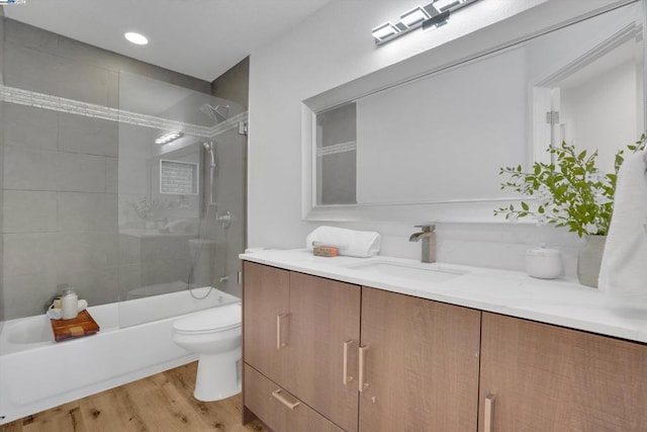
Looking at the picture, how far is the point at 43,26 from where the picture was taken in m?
2.20

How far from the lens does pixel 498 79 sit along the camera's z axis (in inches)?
48.0

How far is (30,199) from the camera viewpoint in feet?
7.19

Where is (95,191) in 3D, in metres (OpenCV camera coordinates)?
(-1.78, -0.19, 2.44)

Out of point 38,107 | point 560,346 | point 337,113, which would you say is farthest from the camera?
point 38,107

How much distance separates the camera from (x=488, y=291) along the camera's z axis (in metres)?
0.85

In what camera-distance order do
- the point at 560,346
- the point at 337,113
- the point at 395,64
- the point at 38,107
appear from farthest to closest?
the point at 38,107 > the point at 337,113 > the point at 395,64 > the point at 560,346

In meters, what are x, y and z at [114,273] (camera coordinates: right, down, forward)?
(-1.67, 0.46, 2.51)

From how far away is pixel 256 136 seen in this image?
2.44m

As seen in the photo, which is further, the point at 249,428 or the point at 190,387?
the point at 190,387

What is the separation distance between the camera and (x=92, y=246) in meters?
2.42

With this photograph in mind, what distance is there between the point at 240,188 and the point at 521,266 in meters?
2.07

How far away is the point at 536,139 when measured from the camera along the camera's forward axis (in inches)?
44.1

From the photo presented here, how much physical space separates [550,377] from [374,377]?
0.50 metres

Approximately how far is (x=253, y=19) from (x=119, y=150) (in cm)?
131

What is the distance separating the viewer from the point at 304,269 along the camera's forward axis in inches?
49.0

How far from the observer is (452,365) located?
819 millimetres

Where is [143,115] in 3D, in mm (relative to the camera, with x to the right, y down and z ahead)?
(-1303, -723, 2256)

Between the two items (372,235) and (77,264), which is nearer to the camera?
(372,235)

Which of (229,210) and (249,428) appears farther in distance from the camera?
(229,210)

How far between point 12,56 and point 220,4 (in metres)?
1.51

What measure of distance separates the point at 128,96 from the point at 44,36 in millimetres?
776

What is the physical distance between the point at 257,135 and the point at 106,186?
4.17 feet
